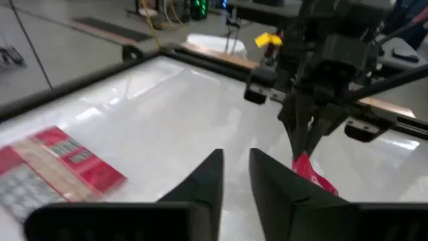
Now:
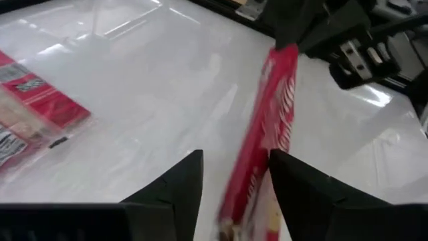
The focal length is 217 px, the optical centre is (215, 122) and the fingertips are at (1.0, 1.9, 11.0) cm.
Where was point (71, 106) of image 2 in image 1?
[111, 173]
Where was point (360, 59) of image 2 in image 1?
[361, 124]
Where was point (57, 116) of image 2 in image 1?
[100, 183]
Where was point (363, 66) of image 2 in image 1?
[368, 126]
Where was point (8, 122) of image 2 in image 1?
[62, 190]
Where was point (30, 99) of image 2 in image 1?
[80, 169]
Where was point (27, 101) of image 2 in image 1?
[77, 171]
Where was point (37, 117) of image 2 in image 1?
[84, 185]
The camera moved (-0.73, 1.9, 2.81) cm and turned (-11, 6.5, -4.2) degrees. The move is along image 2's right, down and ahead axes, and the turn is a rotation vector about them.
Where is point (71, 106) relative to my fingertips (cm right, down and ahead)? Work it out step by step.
In image 1: (111, 173)
Lens distortion: small, but there's too little parallax to triangulate reliably
Estimated depth ≈ 23.9 cm
Right of the camera ≈ -16.1 cm
Down from the camera ≈ -1.9 cm
From the fingertips = (right, down, depth) − fingertips = (-16.1, -1.9, 23.9) − (1.0, 1.9, 11.0) = (-17.1, -3.8, 12.9) cm
If I closed now, would that point be between the fingertips? no
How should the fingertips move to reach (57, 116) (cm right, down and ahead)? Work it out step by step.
In image 1: (100, 183)
Lens distortion: small
Corrected for the turn = (100, 183) rotated by (11, -6.5, 4.2) degrees = (68, 133)
Shift in y = 133 − 116 = 17 px
Pixels from centre = 133 − 122 = 11 px
Depth = (focal length × move down − pixels from centre × move ahead) / shift = (217 × 1.9 − 11 × 2.81) / 17 = (412.3 − 30.91) / 17 = 381.39 / 17 = 22.4 cm
Right of the camera ≈ -16.6 cm
Down from the camera ≈ -0.6 cm
From the fingertips = (right, down, depth) − fingertips = (-16.6, -0.6, 22.4) − (1.0, 1.9, 11.0) = (-17.6, -2.5, 11.4) cm
If I closed now, would that point be between the fingertips? no
